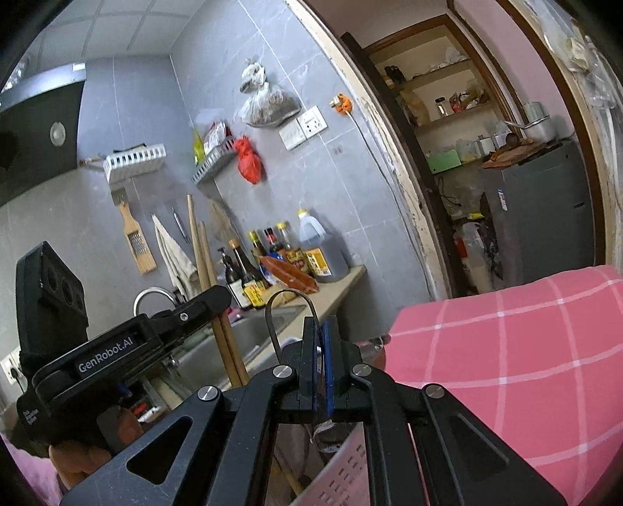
Query: What's the z-distance of point (468, 161) from the camera? (Unit: inches)
Result: 54.5
Query: Camera distance of point (335, 368)? (Unit: inches)
Result: 3.2
Query: I need the actual distance from point (391, 403) to point (198, 374), not the on-screen one. (Unit: inches)
Result: 31.8
Query: Is point (198, 374) at less than 15 inches from the camera? Answer yes or no.
Result: no
Query: How far does the camera sit from point (365, 206)? (Unit: inches)
Result: 28.2
